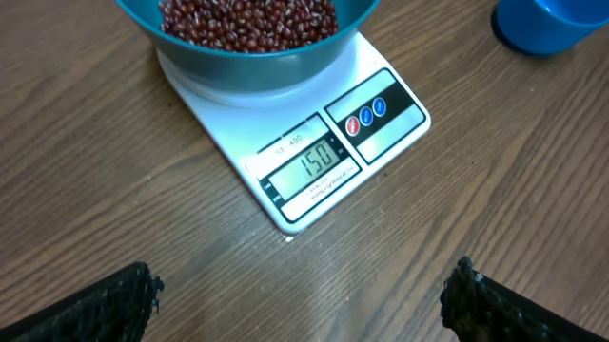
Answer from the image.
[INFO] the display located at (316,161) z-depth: 22.5 cm
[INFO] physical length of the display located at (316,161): 5.1 cm
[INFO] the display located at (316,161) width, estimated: 2.0 cm
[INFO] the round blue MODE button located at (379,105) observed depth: 24.4 cm
